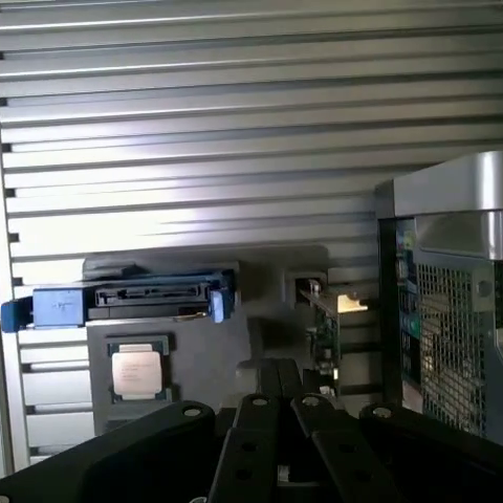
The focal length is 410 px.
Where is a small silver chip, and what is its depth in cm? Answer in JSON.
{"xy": [135, 364], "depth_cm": 35.5}
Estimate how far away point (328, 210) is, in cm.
37.2
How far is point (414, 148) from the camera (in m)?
0.37
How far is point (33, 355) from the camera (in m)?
0.38
